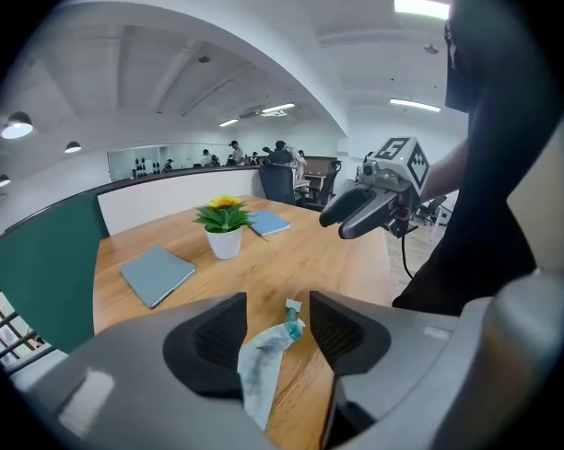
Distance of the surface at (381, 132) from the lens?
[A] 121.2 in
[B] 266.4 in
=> A
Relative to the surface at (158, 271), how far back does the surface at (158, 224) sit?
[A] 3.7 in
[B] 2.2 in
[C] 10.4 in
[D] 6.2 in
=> C
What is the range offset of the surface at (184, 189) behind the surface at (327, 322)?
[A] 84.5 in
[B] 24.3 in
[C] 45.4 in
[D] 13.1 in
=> B
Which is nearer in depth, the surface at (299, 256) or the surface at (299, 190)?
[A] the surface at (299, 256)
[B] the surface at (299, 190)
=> A
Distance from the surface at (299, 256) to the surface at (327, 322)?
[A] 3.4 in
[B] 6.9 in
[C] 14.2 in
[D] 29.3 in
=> C
